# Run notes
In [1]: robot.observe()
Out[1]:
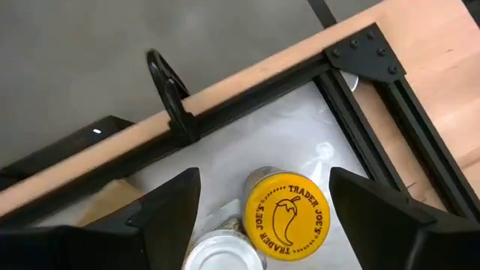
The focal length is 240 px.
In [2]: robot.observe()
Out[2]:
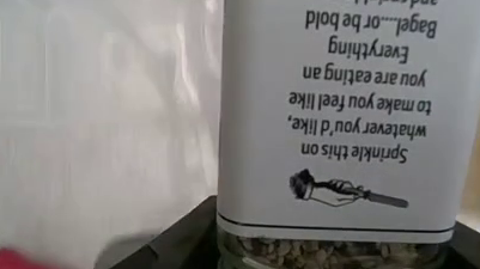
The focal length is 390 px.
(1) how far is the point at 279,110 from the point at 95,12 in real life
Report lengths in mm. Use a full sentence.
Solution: The straight-line distance between the point at 95,12 and the point at 279,110 is 360 mm.
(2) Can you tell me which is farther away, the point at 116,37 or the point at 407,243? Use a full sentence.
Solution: Of the point at 116,37 and the point at 407,243, the one with the larger depth is the point at 116,37.
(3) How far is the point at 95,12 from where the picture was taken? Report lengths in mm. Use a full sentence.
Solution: Along the camera's viewing axis, the point at 95,12 is 373 mm out.
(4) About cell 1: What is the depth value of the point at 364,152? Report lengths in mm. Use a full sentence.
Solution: The z-distance from the camera to the point at 364,152 is 228 mm.
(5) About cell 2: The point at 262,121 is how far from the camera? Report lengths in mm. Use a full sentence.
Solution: The distance from the camera to the point at 262,121 is 60 mm.
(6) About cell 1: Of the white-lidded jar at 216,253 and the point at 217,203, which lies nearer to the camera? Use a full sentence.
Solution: From the camera's viewpoint, the closer of the white-lidded jar at 216,253 and the point at 217,203 is the white-lidded jar at 216,253.
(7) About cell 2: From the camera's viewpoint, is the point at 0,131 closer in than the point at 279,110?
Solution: No
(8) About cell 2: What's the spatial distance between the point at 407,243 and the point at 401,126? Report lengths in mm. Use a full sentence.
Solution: The real-world distance between the point at 407,243 and the point at 401,126 is approximately 22 mm.
